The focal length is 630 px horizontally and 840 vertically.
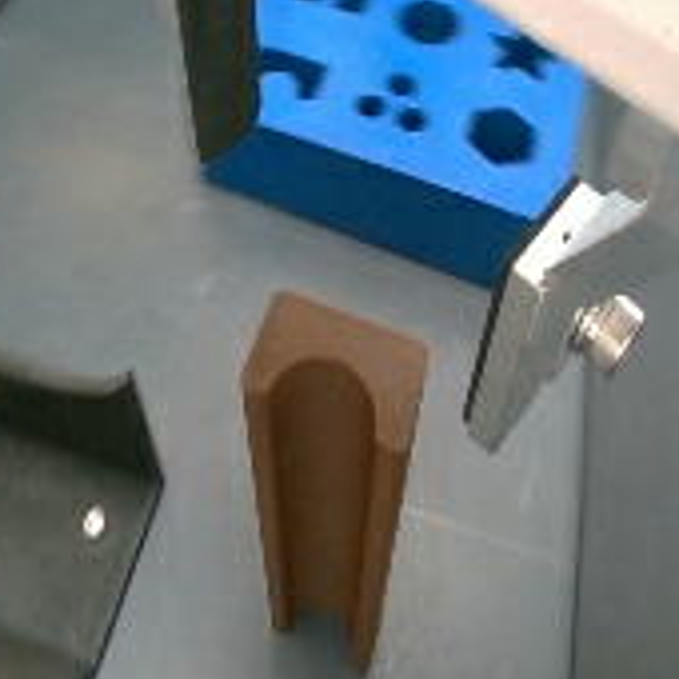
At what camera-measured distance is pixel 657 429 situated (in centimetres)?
30.4

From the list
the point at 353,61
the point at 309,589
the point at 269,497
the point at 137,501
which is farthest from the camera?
the point at 353,61

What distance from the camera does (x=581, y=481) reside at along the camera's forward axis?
0.330 metres

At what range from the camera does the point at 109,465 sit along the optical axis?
31.4 centimetres

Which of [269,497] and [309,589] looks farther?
[309,589]

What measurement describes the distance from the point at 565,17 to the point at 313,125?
1.019ft

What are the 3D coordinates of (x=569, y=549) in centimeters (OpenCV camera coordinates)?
(11.5, 7.9, 31.2)

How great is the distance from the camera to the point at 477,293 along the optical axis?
1.279 feet

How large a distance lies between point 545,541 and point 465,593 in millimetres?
47

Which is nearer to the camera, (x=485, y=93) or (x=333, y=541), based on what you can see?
(x=333, y=541)

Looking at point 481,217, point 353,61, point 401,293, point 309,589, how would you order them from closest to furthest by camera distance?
1. point 309,589
2. point 481,217
3. point 401,293
4. point 353,61

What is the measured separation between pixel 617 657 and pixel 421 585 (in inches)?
3.44

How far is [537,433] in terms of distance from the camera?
1.127 ft

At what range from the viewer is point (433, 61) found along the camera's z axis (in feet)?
1.362

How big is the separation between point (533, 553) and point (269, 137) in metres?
0.234

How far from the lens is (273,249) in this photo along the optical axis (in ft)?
1.319

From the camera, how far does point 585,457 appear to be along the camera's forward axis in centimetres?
33.7

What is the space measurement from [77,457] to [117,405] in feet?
0.211

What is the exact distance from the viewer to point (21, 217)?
16.11 inches

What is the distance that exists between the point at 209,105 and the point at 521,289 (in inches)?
3.13

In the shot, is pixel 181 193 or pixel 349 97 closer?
pixel 349 97

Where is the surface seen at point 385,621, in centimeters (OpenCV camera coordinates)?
(2.2, 10.0, 29.2)

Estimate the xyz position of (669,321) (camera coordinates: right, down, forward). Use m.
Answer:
(0.172, -0.007, 0.330)
